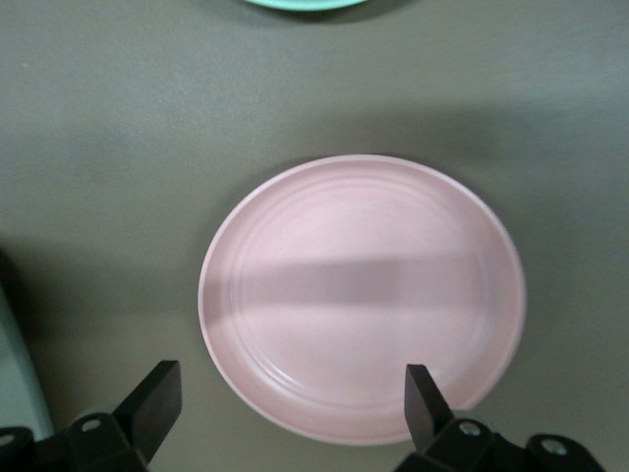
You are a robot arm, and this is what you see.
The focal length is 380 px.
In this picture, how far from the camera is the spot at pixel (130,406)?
117 millimeters
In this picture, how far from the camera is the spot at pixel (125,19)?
211 millimeters
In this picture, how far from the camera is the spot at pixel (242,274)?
251 millimeters
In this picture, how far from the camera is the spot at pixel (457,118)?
220 millimeters
